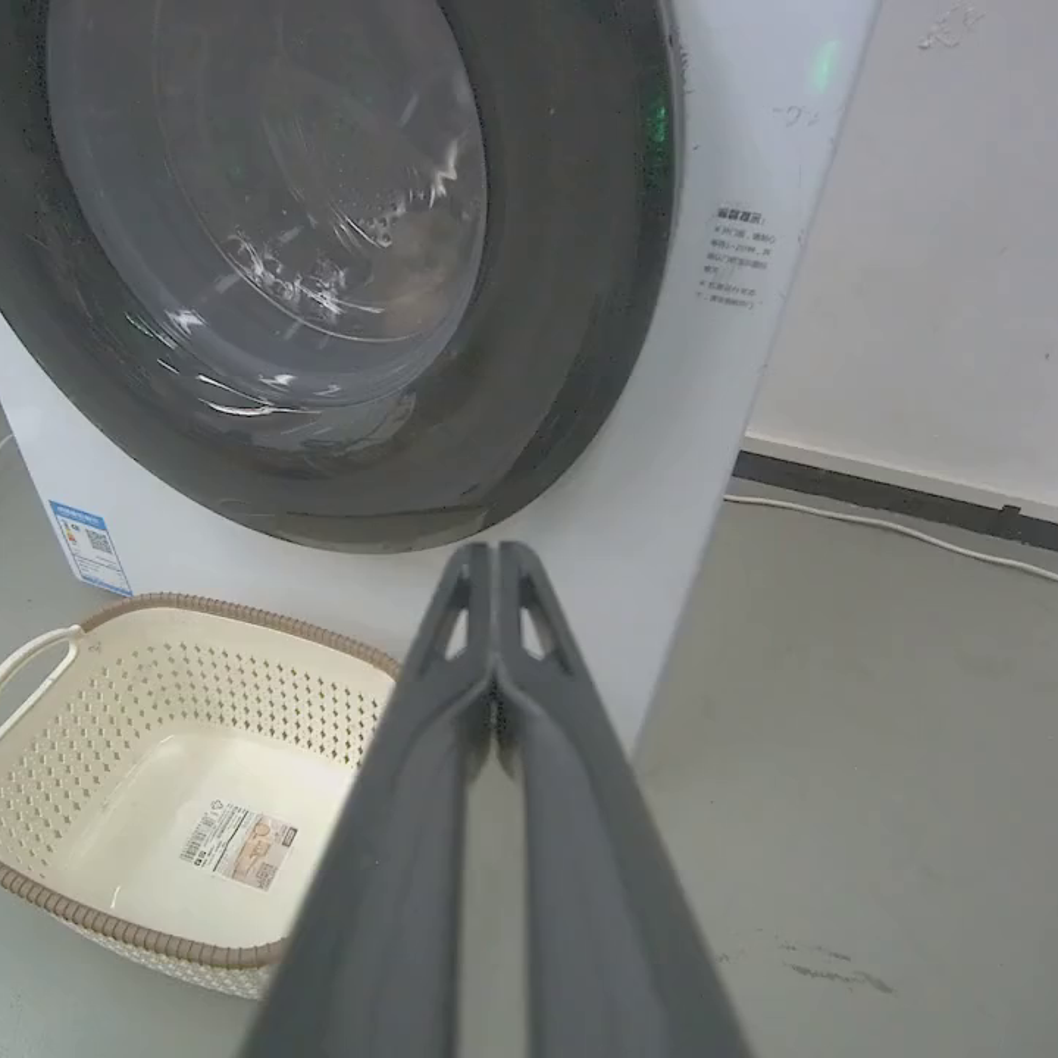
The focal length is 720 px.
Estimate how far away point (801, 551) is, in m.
0.908
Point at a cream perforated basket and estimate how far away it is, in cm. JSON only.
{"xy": [137, 805], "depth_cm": 60.7}
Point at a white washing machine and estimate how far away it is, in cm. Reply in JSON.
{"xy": [372, 240], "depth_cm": 45.2}
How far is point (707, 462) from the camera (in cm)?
41.8
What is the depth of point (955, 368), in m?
0.830
